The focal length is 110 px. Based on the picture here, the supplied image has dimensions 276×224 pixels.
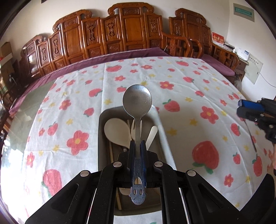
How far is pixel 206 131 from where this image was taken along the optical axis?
241 mm

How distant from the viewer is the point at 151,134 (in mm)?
226

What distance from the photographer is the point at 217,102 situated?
0.313 m

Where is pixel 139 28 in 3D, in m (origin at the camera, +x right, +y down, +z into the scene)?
(0.016, -0.985, 0.884)

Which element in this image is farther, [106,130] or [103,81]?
[103,81]

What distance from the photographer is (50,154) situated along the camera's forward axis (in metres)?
0.207

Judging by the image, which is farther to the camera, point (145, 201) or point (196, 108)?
point (196, 108)

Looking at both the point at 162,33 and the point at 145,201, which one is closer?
the point at 145,201

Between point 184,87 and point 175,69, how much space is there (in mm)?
155

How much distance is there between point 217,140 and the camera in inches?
8.68

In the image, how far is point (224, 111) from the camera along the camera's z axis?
0.929 feet

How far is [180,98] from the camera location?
1.061ft

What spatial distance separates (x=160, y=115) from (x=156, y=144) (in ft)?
0.281

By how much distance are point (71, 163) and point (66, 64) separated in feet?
4.174

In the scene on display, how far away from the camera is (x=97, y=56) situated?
3.283 ft

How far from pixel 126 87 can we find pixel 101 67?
261mm

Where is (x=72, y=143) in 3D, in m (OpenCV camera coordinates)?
(-0.169, 0.069, 0.232)
